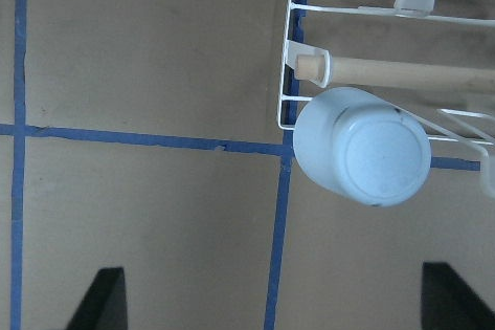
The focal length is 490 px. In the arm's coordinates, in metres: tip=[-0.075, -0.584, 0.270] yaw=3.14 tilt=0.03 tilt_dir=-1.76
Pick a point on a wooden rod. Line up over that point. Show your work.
Wooden rod: at (441, 74)
Going straight down, the gripper lands at: (247, 141)
Error right in the image ~ 0.096 m
Error up in the image ~ 0.061 m
Image right, in the arm's axes = (cos(yaw), sin(yaw)) = (cos(3.14), sin(3.14)) = (-1.000, 0.002)
Image up, in the arm's axes = (-sin(yaw), cos(yaw)) = (-0.002, -1.000)
Move = error right * image right + error up * image up = 0.096 * (-1.000, 0.002) + 0.061 * (-0.002, -1.000) = (-0.096, -0.061) m
New position = tip + move = (-0.075, -0.584) + (-0.096, -0.061) = (-0.171, -0.645) m
Distance to move = sqrt((-0.096)**2 + (-0.061)**2) = 0.114 m
Already lined up (within 0.02 m)? 0.114 >= 0.02, so no
